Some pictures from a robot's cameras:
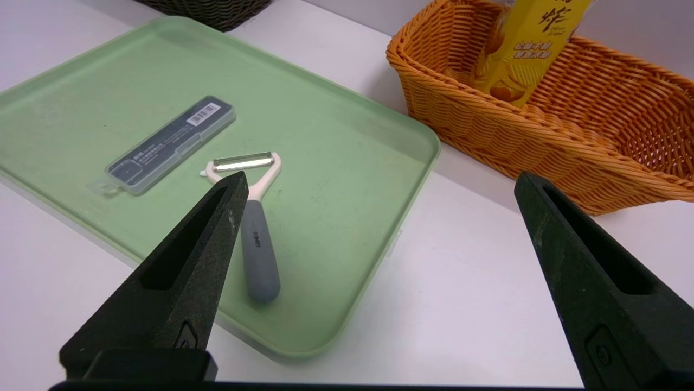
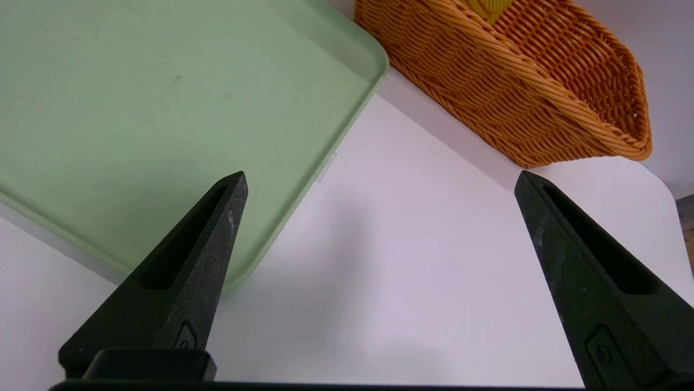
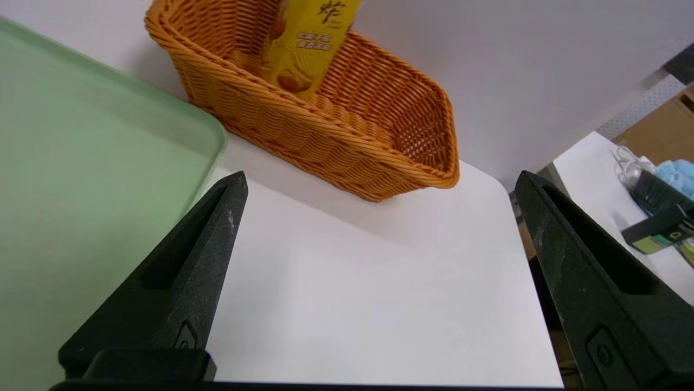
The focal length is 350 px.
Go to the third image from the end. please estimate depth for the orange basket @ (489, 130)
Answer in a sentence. The orange basket @ (489, 130) lies at roughly 12.8 inches from the camera.
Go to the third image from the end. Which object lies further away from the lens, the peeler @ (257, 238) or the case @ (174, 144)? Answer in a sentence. From the camera's viewpoint, the farther of the peeler @ (257, 238) and the case @ (174, 144) is the case.
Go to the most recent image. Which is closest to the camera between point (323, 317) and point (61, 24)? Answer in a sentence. Checking point (323, 317) against point (61, 24), the one with less depth is point (323, 317).
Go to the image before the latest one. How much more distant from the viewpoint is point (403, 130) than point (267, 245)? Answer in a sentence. The front-to-back separation from point (267, 245) back to point (403, 130) is 4.0 inches.
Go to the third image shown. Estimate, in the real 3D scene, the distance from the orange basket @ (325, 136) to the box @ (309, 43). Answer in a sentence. The 3D distance between the orange basket @ (325, 136) and the box @ (309, 43) comes to 3.4 inches.
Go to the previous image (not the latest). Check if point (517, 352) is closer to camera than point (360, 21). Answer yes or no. yes
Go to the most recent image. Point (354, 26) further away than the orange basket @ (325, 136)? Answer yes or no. yes
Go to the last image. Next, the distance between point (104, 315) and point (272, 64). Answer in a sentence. Point (272, 64) lies at a distance from point (104, 315) of about 11.8 inches.
